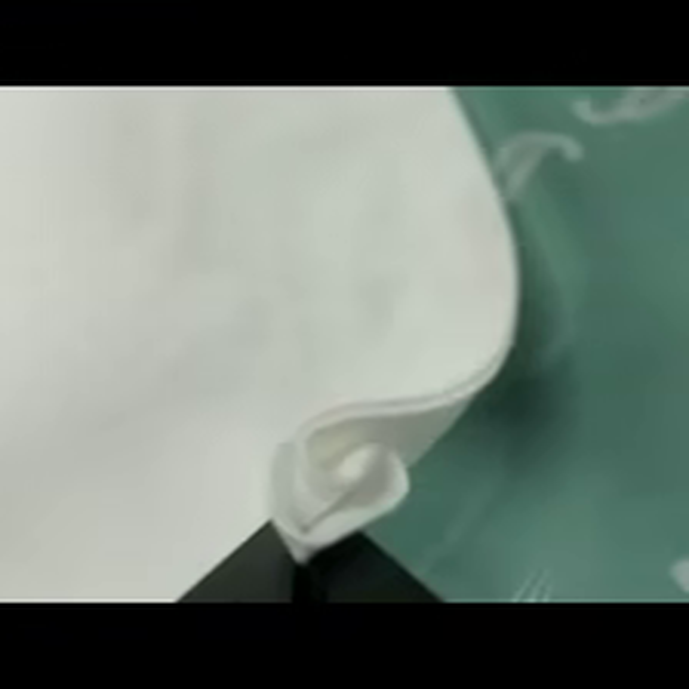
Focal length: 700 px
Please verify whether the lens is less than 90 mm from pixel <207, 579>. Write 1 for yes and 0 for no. 0
